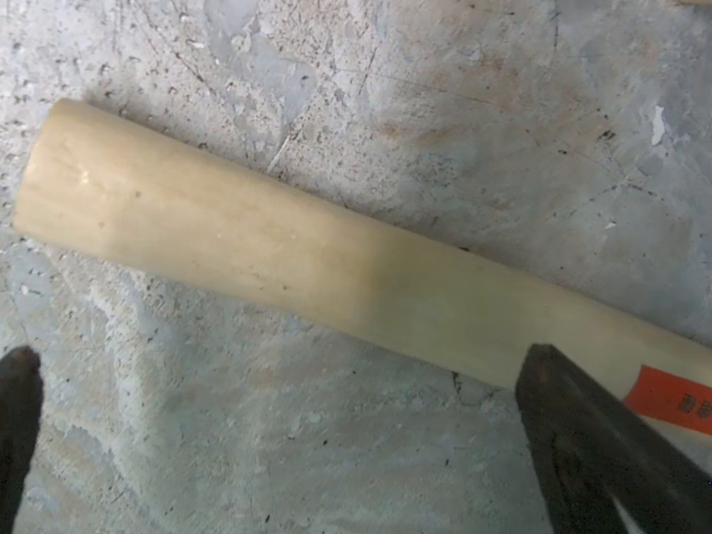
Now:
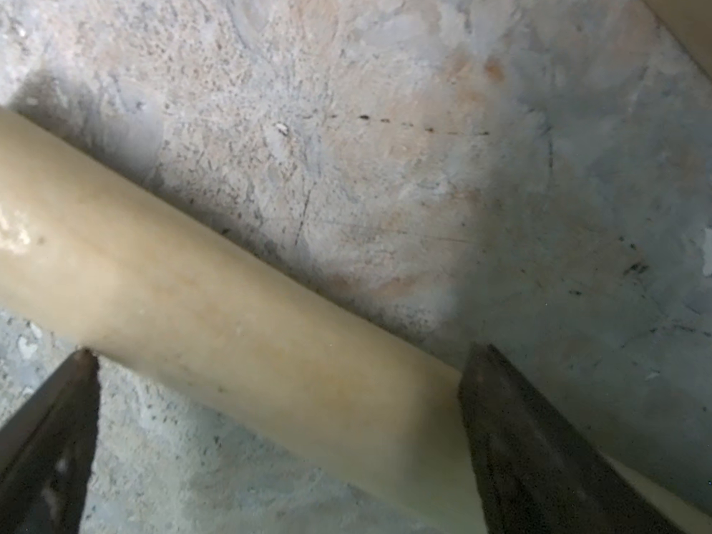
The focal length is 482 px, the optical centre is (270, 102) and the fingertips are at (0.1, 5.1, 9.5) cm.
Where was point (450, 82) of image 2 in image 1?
out of view
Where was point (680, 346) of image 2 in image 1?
[631, 202]
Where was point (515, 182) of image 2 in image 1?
[529, 56]
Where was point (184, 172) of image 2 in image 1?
[278, 22]
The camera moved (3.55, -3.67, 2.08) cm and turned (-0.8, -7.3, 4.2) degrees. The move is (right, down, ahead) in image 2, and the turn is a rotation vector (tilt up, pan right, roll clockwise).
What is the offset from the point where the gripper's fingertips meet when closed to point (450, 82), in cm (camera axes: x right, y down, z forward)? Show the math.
In image 1: out of view, so can't triangulate
Depth by eye ≈ 10.0 cm
Right of the camera = (x − centre x) × depth ÷ focal length = (450 − 270) × 10.0 ÷ 482 = 3.7 cm
Down from the camera = (y − centre y) × depth ÷ focal length = (82 − 102) × 10.0 ÷ 482 = -0.4 cm
Offset = (right, down, depth) − fingertips = (3.7, -0.4, 10.0) − (0.1, 5.1, 9.5) = (3.6, -5.5, 0.5) cm
Between the fingers? no
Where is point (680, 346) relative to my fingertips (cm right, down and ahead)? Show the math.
In image 1: (631, 202)
Lens distortion: small
Corrected for the turn = (631, 202) rotated by (0.8, 7.3, -4.2) degrees = (744, 174)
Shift in y = 174 − 346 = -172 px
Pixels from centre = 174 − 102 = 72 px
Depth = (focal length × move down − pixels from centre × move ahead) ÷ shift = (482 × (-3.67) − 72 × 2.08) ÷ (-172) = (-1768.94 − 149.76) ÷ (-172) = -1918.7 ÷ (-172) = 11.2 cm
Right of the camera ≈ 9.5 cm
Down from the camera ≈ 5.3 cm
Offset = (right, down, depth) − fingertips = (9.5, 5.3, 11.2) − (0.1, 5.1, 9.5) = (9.4, 0.2, 1.7) cm
Between the fingers? no
